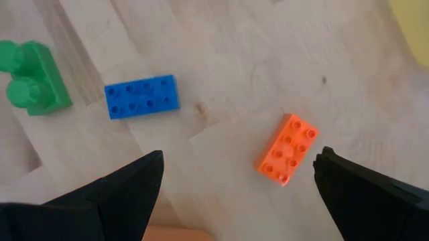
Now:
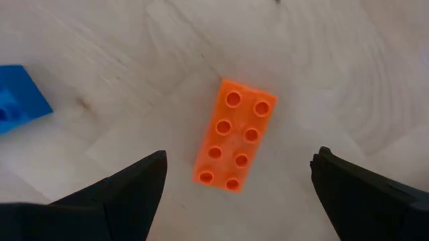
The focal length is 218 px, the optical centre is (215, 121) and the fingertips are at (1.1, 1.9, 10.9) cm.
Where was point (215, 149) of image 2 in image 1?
[279, 152]
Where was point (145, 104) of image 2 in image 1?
[237, 117]
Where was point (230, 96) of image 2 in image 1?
[295, 122]
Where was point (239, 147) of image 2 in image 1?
[294, 154]
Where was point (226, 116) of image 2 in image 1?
[290, 133]
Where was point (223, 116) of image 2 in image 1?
[289, 133]
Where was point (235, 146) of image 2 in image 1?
[291, 153]
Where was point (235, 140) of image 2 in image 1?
[292, 149]
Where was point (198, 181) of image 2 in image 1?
[263, 170]
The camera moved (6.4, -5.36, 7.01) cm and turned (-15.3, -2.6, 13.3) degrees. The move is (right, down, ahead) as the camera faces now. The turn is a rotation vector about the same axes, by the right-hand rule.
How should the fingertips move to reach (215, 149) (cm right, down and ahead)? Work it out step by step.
In image 1: (279, 152)
Lens distortion: small
With the camera's turn undone = (279, 152) rotated by (15.3, 2.6, -13.3) degrees = (289, 77)
Parallax in x = 289 − 215 = 74 px
Pixels from centre = 289 − 215 = 74 px
Depth = (focal length × move right − pixels from centre × move ahead) / parallax = (218 × 6.4 − 74 × 7.01) / 74 = (1395.2 − 518.74) / 74 = 876.46 / 74 = 11.8 cm
Right of the camera = (x − centre x) × depth / focal length = (215 − 215) × 11.8 / 218 = 0.0 cm
Down from the camera = (y − centre y) × depth / focal length = (149 − 121) × 11.8 / 218 = 1.5 cm
From the fingertips = (right, down, depth) − fingertips = (0.0, 1.5, 11.8) − (1.1, 1.9, 10.9) = (-1.1, -0.4, 0.9) cm
Would the fingertips close on that exact spot? maybe
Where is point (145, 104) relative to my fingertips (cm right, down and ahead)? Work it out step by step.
In image 1: (237, 117)
Lens distortion: small
With the camera's turn undone = (237, 117) rotated by (15.3, 2.6, -13.3) degrees = (240, 51)
Parallax in x = 240 − 145 = 95 px
Pixels from centre = 240 − 215 = 25 px
Depth = (focal length × move right − pixels from centre × move ahead) / parallax = (218 × 6.4 − 25 × 7.01) / 95 = (1395.2 − 175.25) / 95 = 1219.95 / 95 = 12.8 cm
Right of the camera = (x − centre x) × depth / focal length = (145 − 215) × 12.8 / 218 = -4.1 cm
Down from the camera = (y − centre y) × depth / focal length = (104 − 121) × 12.8 / 218 = -1.0 cm
From the fingertips = (right, down, depth) − fingertips = (-4.1, -1.0, 12.8) − (1.1, 1.9, 10.9) = (-5.2, -2.9, 1.9) cm
Would the fingertips close on that exact spot? no
